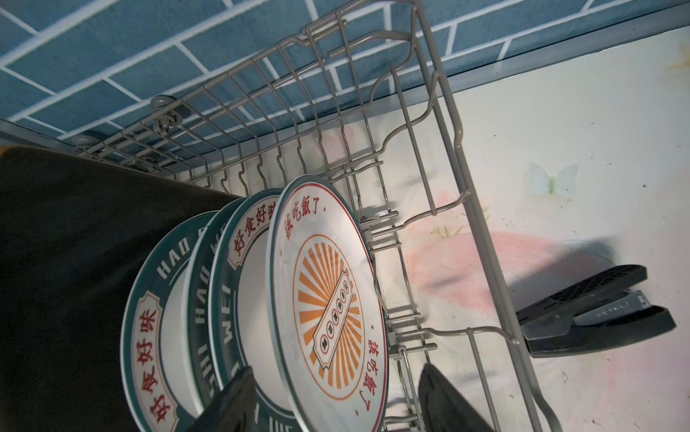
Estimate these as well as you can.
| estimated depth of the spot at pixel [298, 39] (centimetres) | 22.1 |
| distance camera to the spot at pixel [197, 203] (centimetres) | 21.3 |
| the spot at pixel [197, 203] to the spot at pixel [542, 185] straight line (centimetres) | 32.7 |
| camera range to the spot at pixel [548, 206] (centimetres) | 23.3 |
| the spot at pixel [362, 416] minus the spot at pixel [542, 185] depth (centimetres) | -7.2 |
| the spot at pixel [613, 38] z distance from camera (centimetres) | 24.4 |
